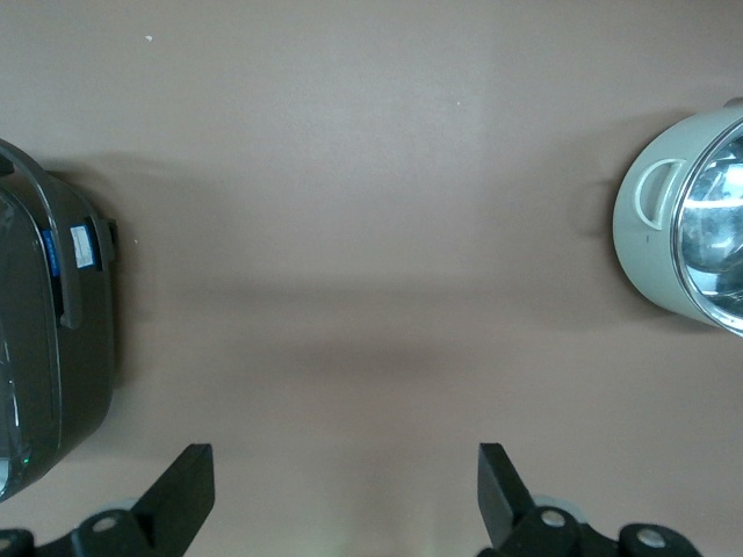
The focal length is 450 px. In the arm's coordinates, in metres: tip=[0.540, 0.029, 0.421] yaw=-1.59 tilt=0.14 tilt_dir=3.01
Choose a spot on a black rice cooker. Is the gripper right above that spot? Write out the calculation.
Black rice cooker: pixel (52, 337)
Where the gripper would land: (371, 256)
Offset right in the picture ≈ -0.325 m
Offset up in the picture ≈ -0.053 m
Picture right, in the arm's axes = (cos(yaw), sin(yaw)) = (cos(-1.59), sin(-1.59)) = (-0.019, -1.000)
Picture up, in the arm's axes = (-sin(yaw), cos(yaw)) = (1.000, -0.019)
Move = offset right × picture right + offset up × picture up = -0.325 × (-0.019, -1.000) + (-0.053) × (1.000, -0.019) = (-0.047, 0.326) m
New position = tip + move = (0.540, 0.029) + (-0.047, 0.326) = (0.493, 0.355) m
Length of the move = √((-0.047)² + 0.326²) = 0.329 m
Lined up (within 0.02 m)? 0.329 ≥ 0.02, so no
